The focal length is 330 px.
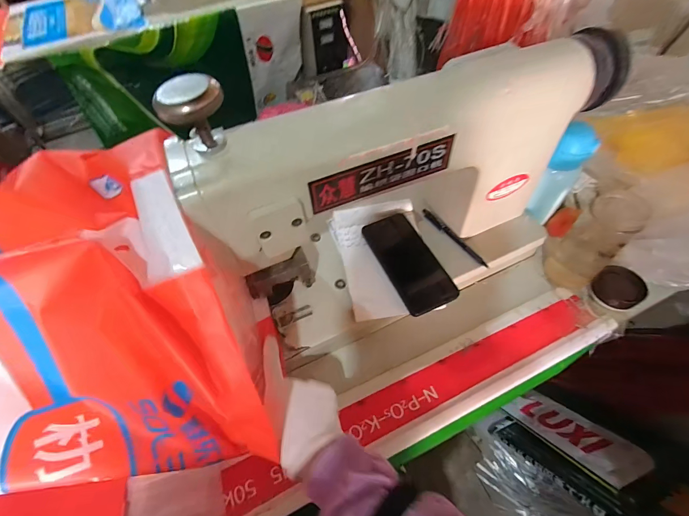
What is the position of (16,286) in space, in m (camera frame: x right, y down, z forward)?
(-0.273, 0.023, 0.276)

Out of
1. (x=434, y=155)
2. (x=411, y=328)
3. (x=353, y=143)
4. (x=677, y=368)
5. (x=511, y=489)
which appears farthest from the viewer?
(x=511, y=489)

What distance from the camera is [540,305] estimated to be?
19.84 inches

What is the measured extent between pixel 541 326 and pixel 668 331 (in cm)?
57.1

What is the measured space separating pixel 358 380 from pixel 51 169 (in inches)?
16.72

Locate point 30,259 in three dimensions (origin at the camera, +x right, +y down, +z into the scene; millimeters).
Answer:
(-259, 2, 274)

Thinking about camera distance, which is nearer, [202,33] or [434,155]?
[434,155]

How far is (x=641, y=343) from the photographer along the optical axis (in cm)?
85.7

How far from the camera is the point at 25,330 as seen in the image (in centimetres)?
28.9

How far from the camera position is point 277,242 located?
343 mm

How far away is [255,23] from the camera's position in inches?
50.04

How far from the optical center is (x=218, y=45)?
1.271 meters

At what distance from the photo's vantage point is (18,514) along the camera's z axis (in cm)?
35.8

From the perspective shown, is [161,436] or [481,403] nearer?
[161,436]

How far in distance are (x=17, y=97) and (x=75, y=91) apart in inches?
31.99

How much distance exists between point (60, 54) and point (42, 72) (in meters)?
0.894

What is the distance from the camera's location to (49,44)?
3.530 feet

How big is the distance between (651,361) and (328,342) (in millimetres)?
871

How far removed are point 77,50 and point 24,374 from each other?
128.6cm

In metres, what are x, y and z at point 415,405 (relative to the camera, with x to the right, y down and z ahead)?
(0.094, 0.194, 0.436)

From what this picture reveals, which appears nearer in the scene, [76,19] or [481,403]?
[481,403]

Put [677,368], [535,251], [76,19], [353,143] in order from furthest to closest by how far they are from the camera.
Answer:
[76,19]
[677,368]
[535,251]
[353,143]

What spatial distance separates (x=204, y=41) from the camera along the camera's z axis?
123.3cm
